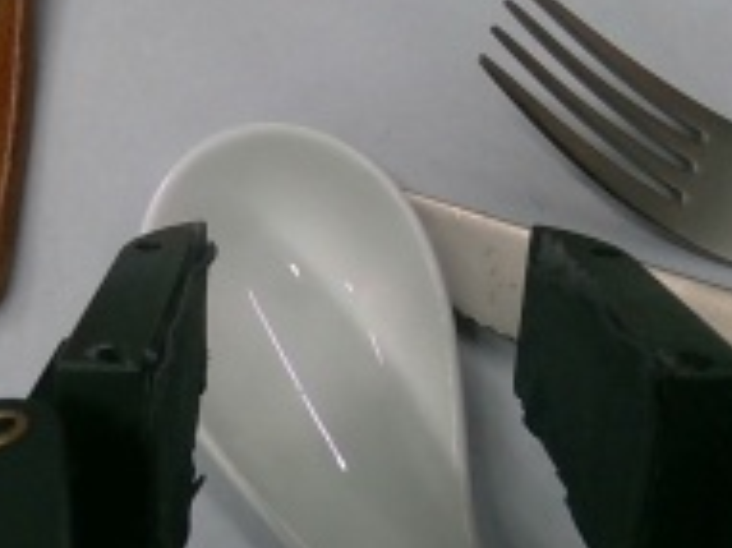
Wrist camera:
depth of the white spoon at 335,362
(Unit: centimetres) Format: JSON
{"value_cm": 11.4}

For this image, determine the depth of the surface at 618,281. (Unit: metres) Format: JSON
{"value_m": 0.085}

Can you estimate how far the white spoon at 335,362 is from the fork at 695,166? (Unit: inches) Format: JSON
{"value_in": 2.6}

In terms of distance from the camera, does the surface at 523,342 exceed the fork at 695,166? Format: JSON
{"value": false}

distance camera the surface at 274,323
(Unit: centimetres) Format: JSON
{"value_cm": 11.6}

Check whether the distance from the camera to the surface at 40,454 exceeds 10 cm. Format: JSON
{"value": false}

